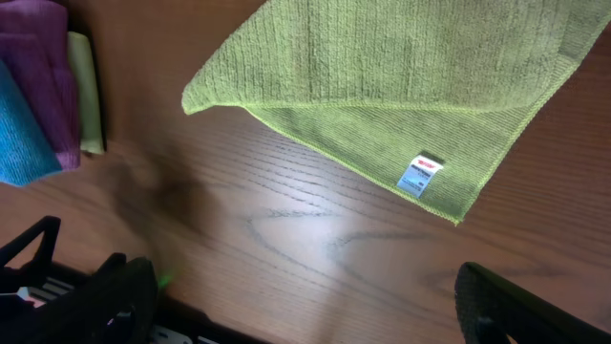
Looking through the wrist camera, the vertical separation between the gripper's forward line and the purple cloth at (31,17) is 8.2cm up.
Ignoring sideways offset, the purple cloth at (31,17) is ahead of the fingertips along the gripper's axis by 26.2cm.
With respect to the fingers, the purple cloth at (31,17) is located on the left.
